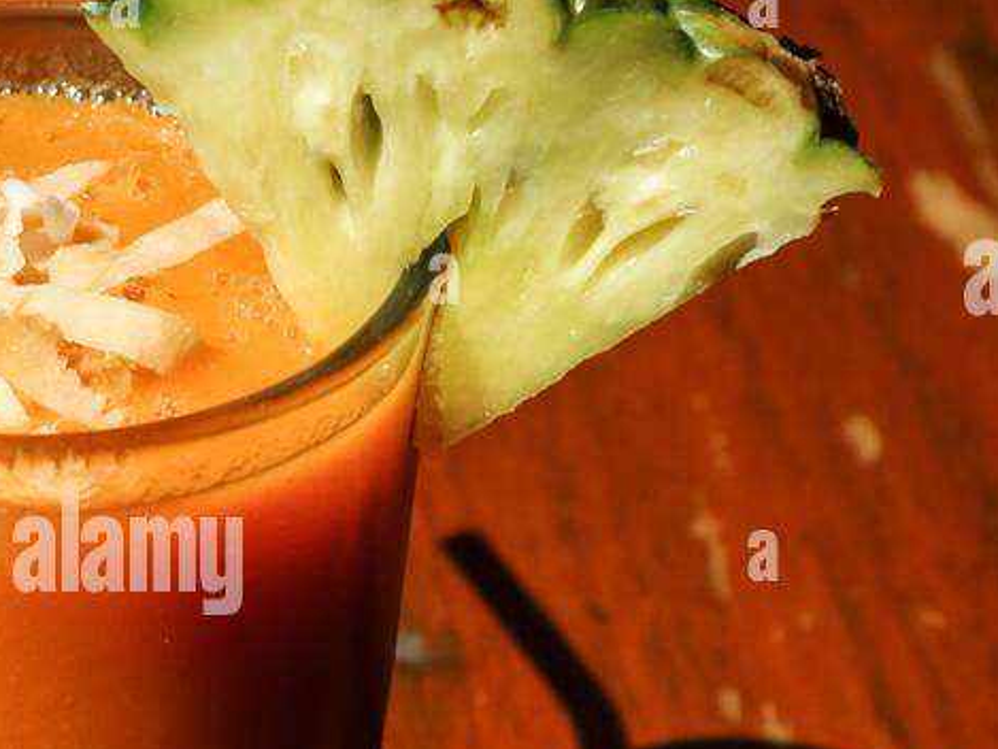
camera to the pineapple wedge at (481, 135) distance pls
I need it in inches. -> Somewhere near 15.4 in.
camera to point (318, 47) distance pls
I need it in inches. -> Somewhere near 15.5 in.
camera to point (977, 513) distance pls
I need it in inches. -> Somewhere near 22.7 in.
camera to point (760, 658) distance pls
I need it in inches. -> Somewhere near 21.9 in.
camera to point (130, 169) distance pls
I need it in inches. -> Somewhere near 17.9 in.
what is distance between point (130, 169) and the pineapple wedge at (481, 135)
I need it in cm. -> It's about 7.1 cm.
